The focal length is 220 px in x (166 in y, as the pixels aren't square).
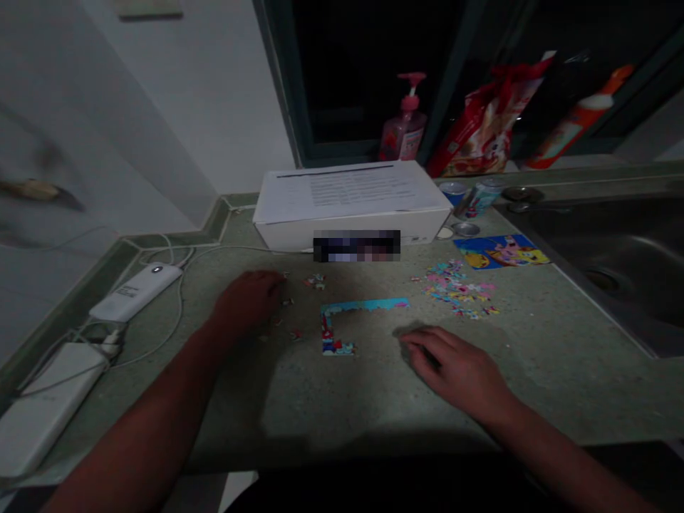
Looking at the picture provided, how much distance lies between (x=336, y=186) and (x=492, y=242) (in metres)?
0.362

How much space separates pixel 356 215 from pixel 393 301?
20.7 cm

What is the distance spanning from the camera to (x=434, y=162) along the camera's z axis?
605 mm

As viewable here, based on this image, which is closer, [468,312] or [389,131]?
[468,312]

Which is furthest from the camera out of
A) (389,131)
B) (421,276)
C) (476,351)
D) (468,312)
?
(389,131)

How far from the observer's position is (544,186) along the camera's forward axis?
0.600m

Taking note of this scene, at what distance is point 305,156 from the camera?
586mm

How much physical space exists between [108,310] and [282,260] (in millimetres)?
319

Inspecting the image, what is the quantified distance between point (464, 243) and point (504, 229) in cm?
11.4

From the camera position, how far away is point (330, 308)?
1.244ft

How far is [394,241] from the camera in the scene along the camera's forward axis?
42.8 cm

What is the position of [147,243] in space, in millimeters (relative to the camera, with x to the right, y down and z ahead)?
(-454, -41, 500)

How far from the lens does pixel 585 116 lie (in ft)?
1.568

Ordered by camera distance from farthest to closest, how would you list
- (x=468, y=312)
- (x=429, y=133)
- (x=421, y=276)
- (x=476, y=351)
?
(x=429, y=133) → (x=421, y=276) → (x=468, y=312) → (x=476, y=351)

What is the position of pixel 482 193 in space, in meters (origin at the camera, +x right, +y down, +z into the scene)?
(0.289, -0.172, 0.461)

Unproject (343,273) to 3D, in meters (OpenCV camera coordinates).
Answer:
(0.003, 0.045, 0.431)

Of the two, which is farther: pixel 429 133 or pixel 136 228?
pixel 429 133

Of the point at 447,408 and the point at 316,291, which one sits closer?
the point at 447,408

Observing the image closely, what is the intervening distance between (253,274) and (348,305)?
179 mm

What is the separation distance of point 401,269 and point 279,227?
0.263 metres

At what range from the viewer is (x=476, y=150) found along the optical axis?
0.506 m

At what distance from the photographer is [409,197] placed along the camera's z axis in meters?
0.401

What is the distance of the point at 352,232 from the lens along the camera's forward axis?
0.423 meters
